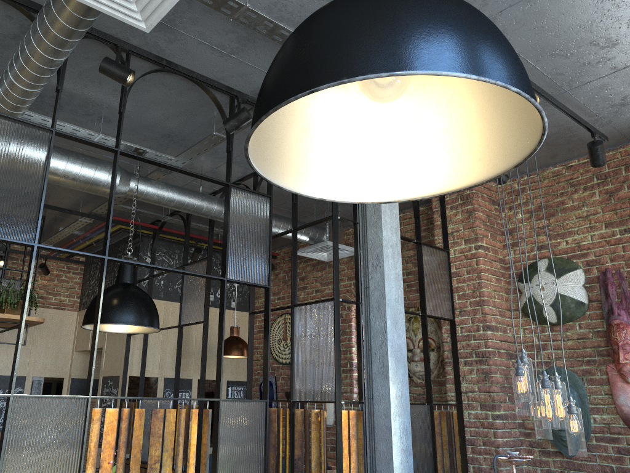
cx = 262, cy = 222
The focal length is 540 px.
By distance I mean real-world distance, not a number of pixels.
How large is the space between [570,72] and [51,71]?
2.94m

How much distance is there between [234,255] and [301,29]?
2387mm

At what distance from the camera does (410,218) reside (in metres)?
5.54

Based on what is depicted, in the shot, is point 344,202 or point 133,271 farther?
point 133,271

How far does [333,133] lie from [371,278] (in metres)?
2.67

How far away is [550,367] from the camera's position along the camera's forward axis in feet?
13.4

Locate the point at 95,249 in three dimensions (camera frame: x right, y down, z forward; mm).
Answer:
(-2288, 361, 7367)

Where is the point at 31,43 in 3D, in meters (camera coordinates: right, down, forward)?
(-1.08, -0.83, 2.52)

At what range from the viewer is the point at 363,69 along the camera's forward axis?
78cm

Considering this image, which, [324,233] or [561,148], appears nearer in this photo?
[561,148]

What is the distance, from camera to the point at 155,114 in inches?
150

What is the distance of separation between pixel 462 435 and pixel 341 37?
417 cm

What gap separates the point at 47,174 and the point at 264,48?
54.1 inches

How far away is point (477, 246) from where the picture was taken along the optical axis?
4473 mm

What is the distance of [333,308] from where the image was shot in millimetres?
3642

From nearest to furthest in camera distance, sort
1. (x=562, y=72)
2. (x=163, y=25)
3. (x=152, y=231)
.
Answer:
1. (x=163, y=25)
2. (x=562, y=72)
3. (x=152, y=231)

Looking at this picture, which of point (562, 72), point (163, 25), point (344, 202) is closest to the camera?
point (344, 202)

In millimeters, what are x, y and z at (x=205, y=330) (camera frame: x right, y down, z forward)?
(-516, 968, 4866)

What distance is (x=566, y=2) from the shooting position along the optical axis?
2.68m

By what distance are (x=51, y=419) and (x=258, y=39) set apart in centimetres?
217

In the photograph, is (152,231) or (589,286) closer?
(589,286)

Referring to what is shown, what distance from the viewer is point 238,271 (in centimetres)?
322

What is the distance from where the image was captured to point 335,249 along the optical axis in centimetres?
377
